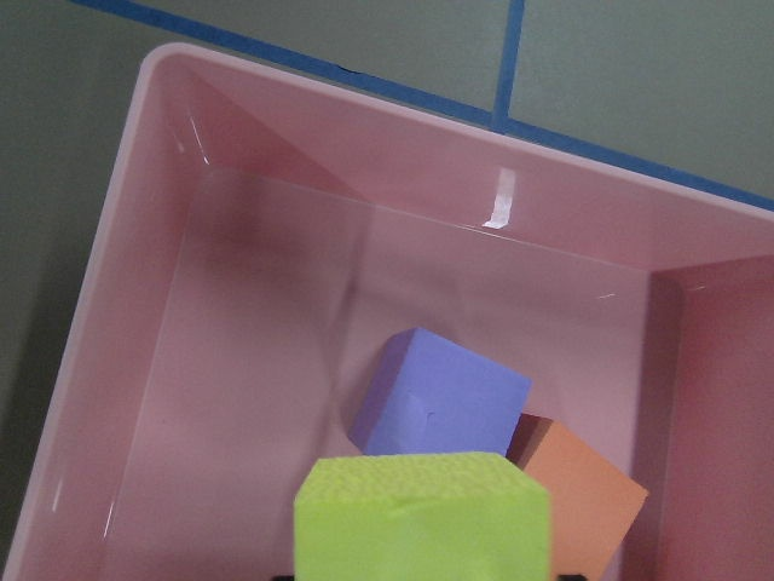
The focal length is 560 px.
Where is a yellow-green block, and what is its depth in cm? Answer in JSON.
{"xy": [413, 517], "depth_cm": 11.1}
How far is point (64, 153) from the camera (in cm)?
29.1
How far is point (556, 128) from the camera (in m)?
0.353
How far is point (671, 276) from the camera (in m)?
0.349
